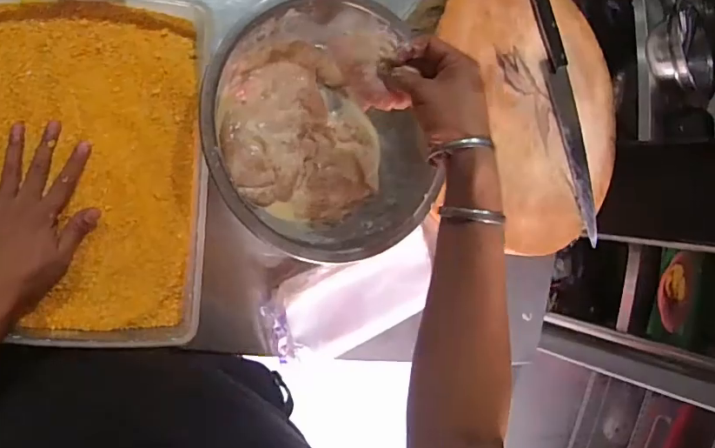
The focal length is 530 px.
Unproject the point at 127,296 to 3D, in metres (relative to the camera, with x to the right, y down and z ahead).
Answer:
(-0.240, 0.079, 0.521)

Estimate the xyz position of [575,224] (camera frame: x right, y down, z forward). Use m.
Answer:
(0.338, 0.002, 0.767)

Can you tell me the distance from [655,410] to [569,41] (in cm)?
97.1

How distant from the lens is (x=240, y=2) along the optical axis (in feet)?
1.89

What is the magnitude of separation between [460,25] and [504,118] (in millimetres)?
131

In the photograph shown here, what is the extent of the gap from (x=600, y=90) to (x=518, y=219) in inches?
11.34

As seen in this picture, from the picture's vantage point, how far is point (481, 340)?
0.45 meters

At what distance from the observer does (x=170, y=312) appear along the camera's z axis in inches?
21.39

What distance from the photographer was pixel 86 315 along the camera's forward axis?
19.68 inches

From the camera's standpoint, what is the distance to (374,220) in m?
0.62

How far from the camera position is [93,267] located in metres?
0.50

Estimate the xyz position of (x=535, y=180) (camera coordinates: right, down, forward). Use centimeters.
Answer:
(25.2, -5.7, 71.5)

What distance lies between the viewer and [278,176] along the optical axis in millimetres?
595

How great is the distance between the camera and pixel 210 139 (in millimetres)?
476

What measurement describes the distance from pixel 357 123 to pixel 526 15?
0.994 ft

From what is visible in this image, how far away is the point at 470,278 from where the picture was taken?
0.46m
